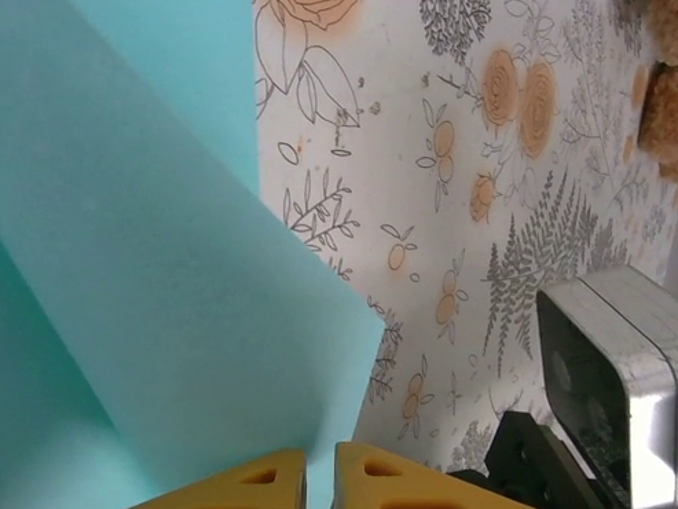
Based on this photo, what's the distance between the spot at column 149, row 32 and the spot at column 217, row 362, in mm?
Roughly 57 mm
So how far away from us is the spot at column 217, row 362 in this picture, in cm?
Roughly 7.9 cm
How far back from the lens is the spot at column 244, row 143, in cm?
Roughly 11.1 cm
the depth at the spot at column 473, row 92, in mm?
Roughly 187 mm
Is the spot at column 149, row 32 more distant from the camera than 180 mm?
No
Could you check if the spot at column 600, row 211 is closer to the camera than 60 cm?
Yes
